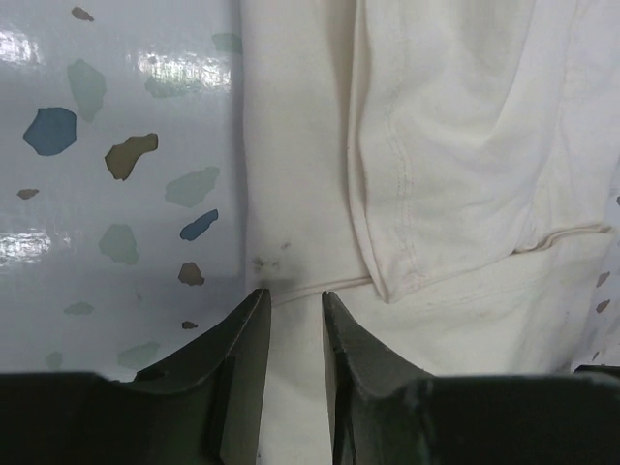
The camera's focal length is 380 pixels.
<question>What side-to-side motion aligns the claw with the cloth at <433, 140>? Answer in cm. Reply in plain English.</question>
<answer>From here, 6 cm right.</answer>
<question>How far is the cloth at <433, 140> beyond where the jaws currently end, along the gripper axis? Answer in cm. Reply in plain English.</question>
<answer>Something like 5 cm.</answer>
